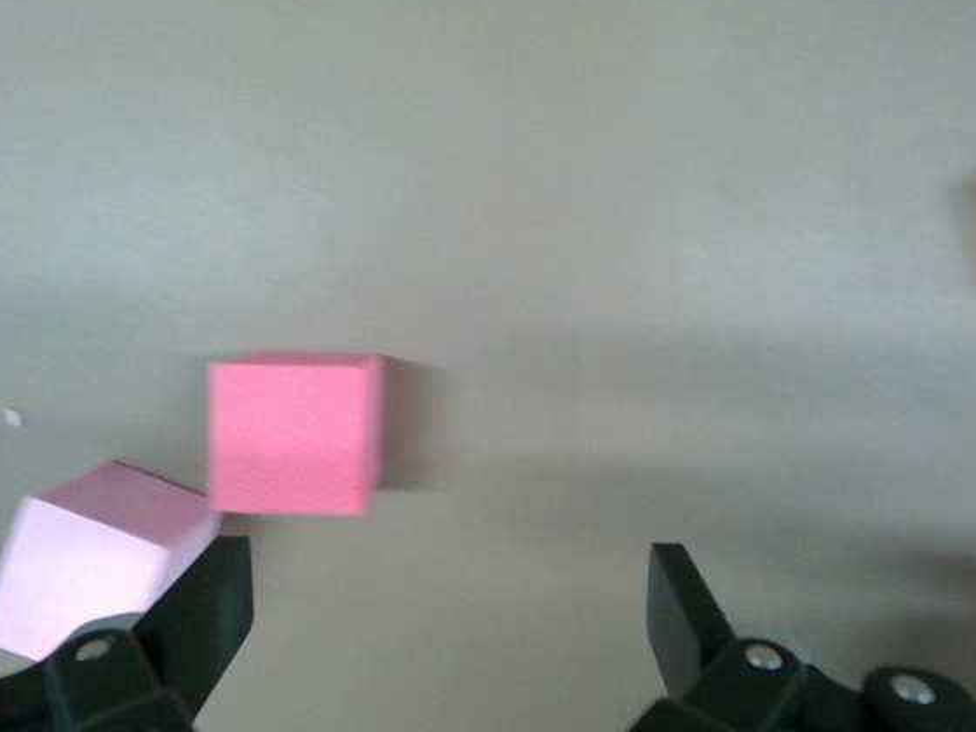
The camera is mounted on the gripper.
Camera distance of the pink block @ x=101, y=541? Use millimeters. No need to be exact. 269 millimeters
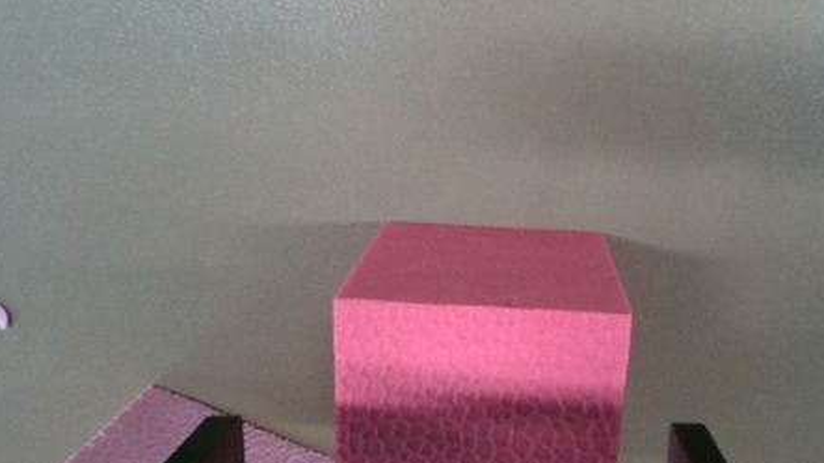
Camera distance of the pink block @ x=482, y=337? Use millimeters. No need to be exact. 148 millimeters
